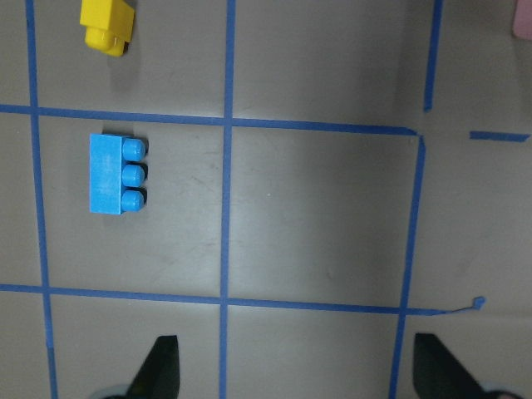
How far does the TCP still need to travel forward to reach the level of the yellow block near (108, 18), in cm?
26.8 cm.
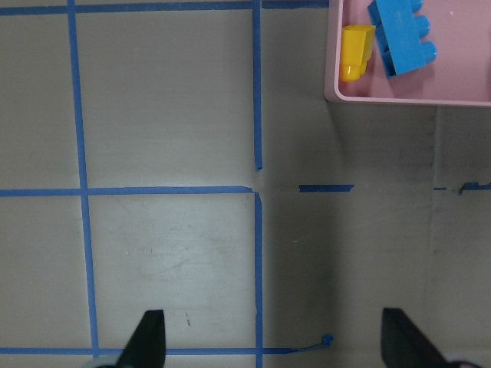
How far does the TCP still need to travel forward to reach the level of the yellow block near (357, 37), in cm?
25.4 cm.
